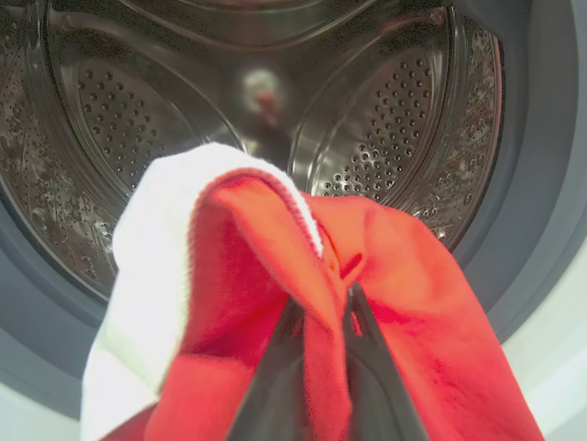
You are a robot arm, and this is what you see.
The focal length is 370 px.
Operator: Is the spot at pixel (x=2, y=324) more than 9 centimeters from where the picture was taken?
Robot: Yes
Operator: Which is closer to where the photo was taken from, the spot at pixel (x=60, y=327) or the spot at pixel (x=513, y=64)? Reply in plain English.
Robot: Looking at the spot at pixel (x=60, y=327) and the spot at pixel (x=513, y=64), the camera sits closer to the spot at pixel (x=513, y=64).
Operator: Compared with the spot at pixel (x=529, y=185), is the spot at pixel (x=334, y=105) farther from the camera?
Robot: Yes
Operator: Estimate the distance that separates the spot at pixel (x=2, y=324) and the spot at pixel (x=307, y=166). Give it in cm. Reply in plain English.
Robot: The spot at pixel (x=2, y=324) and the spot at pixel (x=307, y=166) sit about 35.2 centimeters from each other.
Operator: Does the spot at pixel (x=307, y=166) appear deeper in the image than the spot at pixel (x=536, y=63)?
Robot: Yes
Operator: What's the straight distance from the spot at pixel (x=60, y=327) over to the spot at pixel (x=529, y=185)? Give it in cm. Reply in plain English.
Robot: Going straight from the spot at pixel (x=60, y=327) to the spot at pixel (x=529, y=185) covers 26.4 centimeters.
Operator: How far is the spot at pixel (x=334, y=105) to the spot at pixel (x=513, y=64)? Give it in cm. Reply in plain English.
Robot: A string stretched from the spot at pixel (x=334, y=105) to the spot at pixel (x=513, y=64) would measure 29.1 centimeters.
